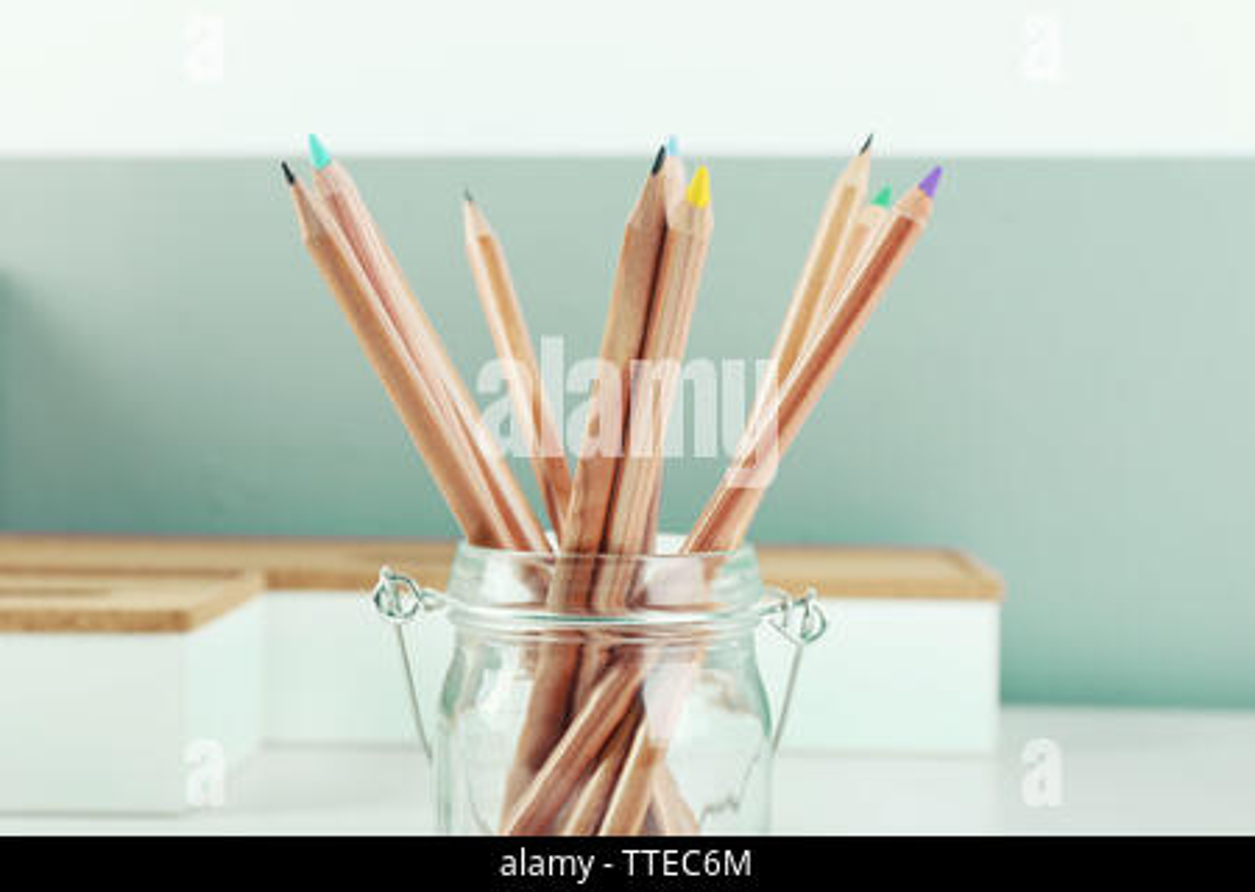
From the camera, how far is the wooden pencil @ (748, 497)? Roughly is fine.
approx. 446 millimetres
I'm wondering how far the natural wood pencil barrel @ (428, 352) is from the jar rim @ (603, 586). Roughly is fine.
approx. 66 millimetres
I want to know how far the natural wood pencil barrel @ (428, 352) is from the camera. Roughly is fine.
approx. 440 millimetres
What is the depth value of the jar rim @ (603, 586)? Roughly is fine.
approx. 430 millimetres
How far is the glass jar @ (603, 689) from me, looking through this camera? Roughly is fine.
approx. 432 millimetres
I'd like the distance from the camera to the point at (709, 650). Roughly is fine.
approx. 447 millimetres
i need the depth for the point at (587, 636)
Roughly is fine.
approx. 433 millimetres
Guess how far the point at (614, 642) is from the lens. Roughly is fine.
approx. 433 millimetres
